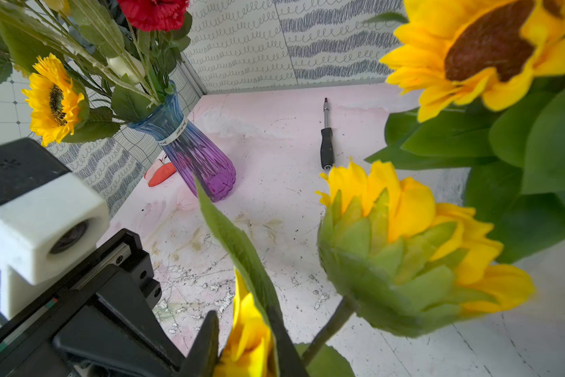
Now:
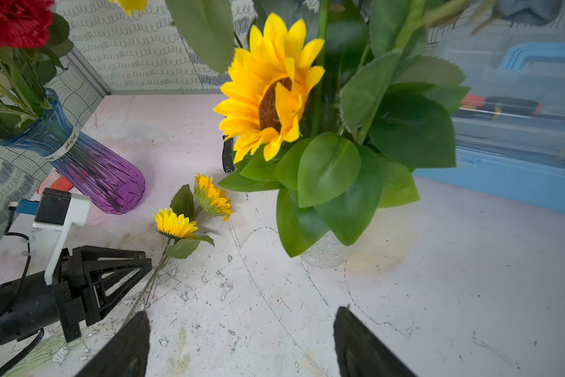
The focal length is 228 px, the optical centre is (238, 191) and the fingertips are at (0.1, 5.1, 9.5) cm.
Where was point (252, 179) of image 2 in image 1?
[422, 155]
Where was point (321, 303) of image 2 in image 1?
[460, 346]
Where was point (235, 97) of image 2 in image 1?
[413, 43]
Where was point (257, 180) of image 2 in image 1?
[430, 156]
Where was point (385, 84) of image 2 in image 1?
out of view
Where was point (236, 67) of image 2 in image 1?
out of view
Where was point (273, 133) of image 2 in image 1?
[496, 76]
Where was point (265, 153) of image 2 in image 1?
[488, 101]
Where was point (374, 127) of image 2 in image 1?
out of view
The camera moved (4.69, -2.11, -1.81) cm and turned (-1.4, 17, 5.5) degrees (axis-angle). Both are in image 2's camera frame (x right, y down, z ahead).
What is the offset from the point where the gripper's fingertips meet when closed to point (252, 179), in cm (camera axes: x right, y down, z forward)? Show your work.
Same point in image 1: (422, 155)
Lens distortion: small
Corrected for the turn = (422, 155) rotated by (1.4, -17, -5.5) degrees = (327, 144)
Shift in x = 327 - 252 = 75 px
Pixels from centre = 327 - 238 = 89 px
Depth = (focal length × move right - pixels from centre × move ahead) / shift = (228 × 4.69 - 89 × (-1.81)) / 75 = (1069.32 - (-161.09)) / 75 = 1230.41 / 75 = 16.4 cm
Right of the camera = (x - centre x) × depth / focal length = (252 - 238) × 16.4 / 228 = 1.0 cm
Down from the camera = (y - centre y) × depth / focal length = (179 - 191) × 16.4 / 228 = -0.9 cm
From the fingertips = (right, down, depth) - fingertips = (1.0, -0.9, 16.4) - (0.1, 5.1, 9.5) = (0.9, -6.0, 6.9) cm
If I closed now, would that point be between the fingertips? no
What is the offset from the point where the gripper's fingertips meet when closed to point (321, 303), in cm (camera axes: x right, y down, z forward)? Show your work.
Same point in image 1: (460, 346)
Lens distortion: small
Corrected for the turn = (460, 346) rotated by (1.4, -17, -5.5) degrees = (363, 294)
Shift in x = 363 - 321 = 42 px
Pixels from centre = 363 - 238 = 125 px
Depth = (focal length × move right - pixels from centre × move ahead) / shift = (228 × 4.69 - 125 × (-1.81)) / 42 = (1069.32 - (-226.25)) / 42 = 1295.57 / 42 = 30.8 cm
Right of the camera ≈ 11.2 cm
Down from the camera ≈ 14.1 cm
From the fingertips = (right, down, depth) - fingertips = (11.2, 14.1, 30.8) - (0.1, 5.1, 9.5) = (11.1, 9.0, 21.3) cm
If I closed now, would that point be between the fingertips? no
